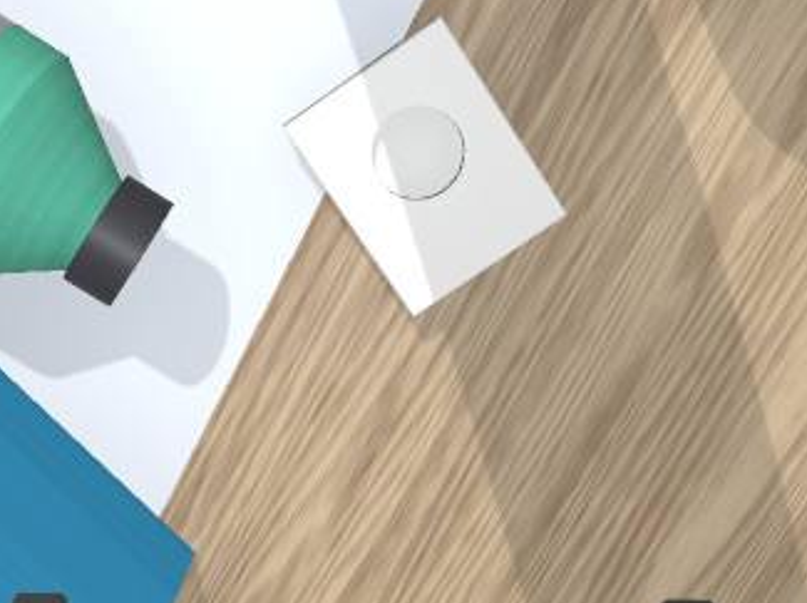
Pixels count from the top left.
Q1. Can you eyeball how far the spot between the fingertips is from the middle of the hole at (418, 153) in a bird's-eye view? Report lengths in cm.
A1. 4.4 cm

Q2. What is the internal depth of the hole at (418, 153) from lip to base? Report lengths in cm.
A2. 0.4 cm

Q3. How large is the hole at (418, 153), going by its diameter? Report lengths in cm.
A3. 2.4 cm

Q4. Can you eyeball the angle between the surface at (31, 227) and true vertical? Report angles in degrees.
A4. 53 deg

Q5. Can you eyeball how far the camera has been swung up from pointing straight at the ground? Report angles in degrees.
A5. 14 deg

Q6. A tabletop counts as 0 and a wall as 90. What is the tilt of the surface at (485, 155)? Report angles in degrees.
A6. 0 deg

